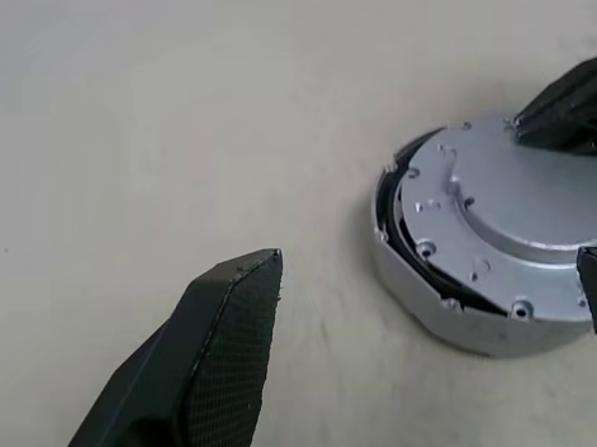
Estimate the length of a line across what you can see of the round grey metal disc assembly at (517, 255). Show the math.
True span ~ 6.7 cm
Edges: (483, 354), (552, 154)
Span in pixels = sqrt((552 - 483)**2 + (354 - 154)**2) = 212 px
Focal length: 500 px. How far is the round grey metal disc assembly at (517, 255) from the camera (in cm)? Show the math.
Distance from the camera = focal length * true span / span in pixels = 500 * 6.7 / 212 = 15.8 cm
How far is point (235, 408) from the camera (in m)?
0.074
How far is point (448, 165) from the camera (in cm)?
16.4
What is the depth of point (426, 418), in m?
0.147
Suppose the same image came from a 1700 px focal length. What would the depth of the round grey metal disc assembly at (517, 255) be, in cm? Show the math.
Distance from the camera = focal length * true span / span in pixels = 1700 * 6.7 / 212 = 53.7 cm
